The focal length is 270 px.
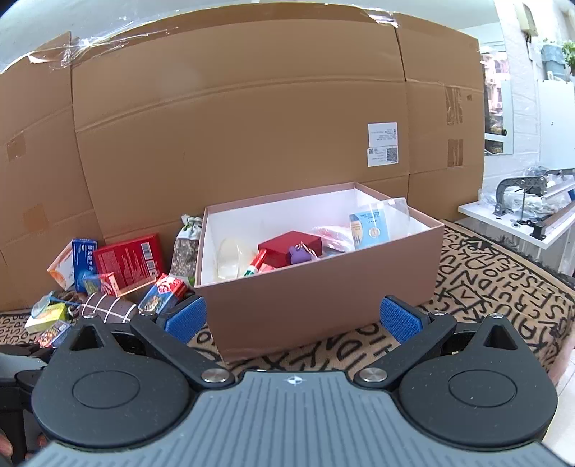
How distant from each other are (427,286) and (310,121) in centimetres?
34.7

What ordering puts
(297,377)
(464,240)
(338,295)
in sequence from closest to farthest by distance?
(297,377) < (338,295) < (464,240)

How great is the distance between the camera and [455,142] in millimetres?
584

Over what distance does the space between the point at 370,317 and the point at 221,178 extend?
1.114 ft

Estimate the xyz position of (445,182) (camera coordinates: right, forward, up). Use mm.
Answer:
(392, 620, 134)

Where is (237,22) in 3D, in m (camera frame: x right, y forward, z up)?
(-0.104, 0.363, 0.380)

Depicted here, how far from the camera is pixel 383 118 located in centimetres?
50.2

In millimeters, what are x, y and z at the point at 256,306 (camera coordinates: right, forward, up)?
(-41, 268, -75)

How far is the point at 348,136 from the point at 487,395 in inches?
20.34

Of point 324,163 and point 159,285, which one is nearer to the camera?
point 159,285

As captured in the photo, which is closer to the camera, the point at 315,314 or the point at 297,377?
the point at 297,377

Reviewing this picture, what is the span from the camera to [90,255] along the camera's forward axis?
41.4 cm

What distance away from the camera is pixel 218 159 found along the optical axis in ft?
1.48

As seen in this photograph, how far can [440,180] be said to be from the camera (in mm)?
612

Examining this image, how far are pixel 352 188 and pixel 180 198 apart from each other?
33.8 centimetres

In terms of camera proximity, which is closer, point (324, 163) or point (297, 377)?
point (297, 377)

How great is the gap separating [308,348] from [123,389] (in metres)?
0.29

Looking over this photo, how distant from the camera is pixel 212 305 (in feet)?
0.84

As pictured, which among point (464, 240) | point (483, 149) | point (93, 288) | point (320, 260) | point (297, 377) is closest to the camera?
point (297, 377)

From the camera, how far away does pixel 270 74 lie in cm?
41.7

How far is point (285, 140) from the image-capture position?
471 mm

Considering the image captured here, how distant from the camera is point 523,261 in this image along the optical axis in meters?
0.38

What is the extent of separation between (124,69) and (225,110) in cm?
21.5
